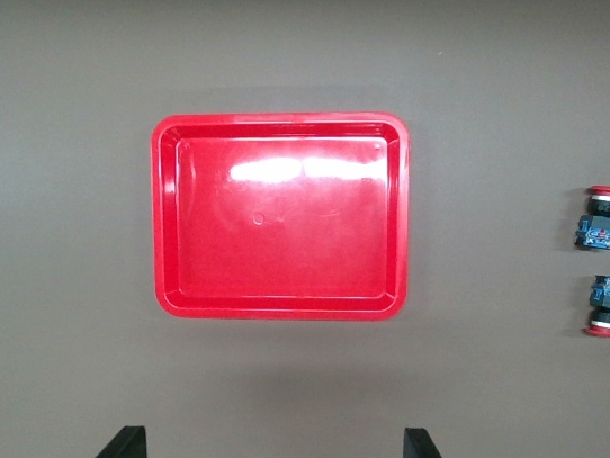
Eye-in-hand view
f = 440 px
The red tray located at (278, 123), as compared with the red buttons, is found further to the left in the image.
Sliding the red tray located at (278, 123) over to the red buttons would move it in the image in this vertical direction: down.
